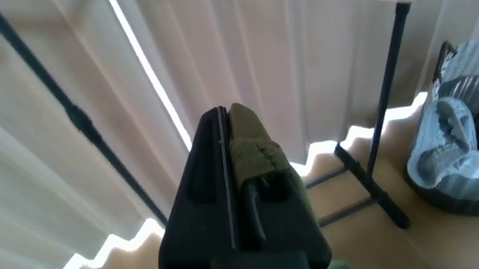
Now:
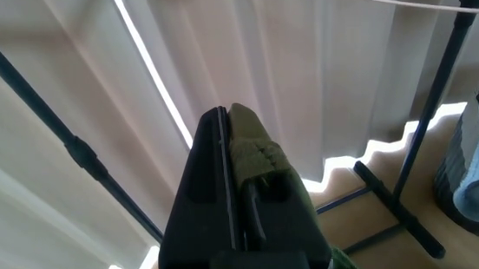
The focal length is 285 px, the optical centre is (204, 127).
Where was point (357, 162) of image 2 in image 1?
[337, 146]
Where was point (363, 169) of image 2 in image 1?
[342, 152]
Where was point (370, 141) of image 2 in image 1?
[351, 127]
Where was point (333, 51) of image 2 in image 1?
[305, 39]
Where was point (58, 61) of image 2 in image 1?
[60, 44]
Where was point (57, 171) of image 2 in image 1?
[60, 143]
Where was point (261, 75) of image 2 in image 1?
[239, 60]
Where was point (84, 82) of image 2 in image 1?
[83, 63]
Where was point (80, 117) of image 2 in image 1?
[79, 94]
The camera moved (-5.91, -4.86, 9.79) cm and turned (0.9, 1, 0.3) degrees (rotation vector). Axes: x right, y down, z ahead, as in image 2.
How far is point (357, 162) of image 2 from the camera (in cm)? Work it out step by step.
Same point in image 1: (337, 146)
Lens distortion: small
Corrected for the turn = (337, 146) rotated by (-0.9, -1, -0.3) degrees = (331, 150)
Parallax in x = 331 - 357 = -26 px
Pixels from centre = 331 - 204 = 127 px
Depth = (focal length * move right - pixels from centre * move ahead) / parallax = (285 * (-5.91) - 127 * 9.79) / (-26) = (-1684.35 - 1243.33) / (-26) = -2927.68 / (-26) = 112.6 cm
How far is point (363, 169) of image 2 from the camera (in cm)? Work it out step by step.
Same point in image 1: (342, 152)
Lens distortion: small
Corrected for the turn = (342, 152) rotated by (-0.9, -1, -0.3) degrees = (336, 156)
Parallax in x = 336 - 363 = -27 px
Pixels from centre = 336 - 204 = 132 px
Depth = (focal length * move right - pixels from centre * move ahead) / parallax = (285 * (-5.91) - 132 * 9.79) / (-27) = (-1684.35 - 1292.28) / (-27) = -2976.63 / (-27) = 110.2 cm
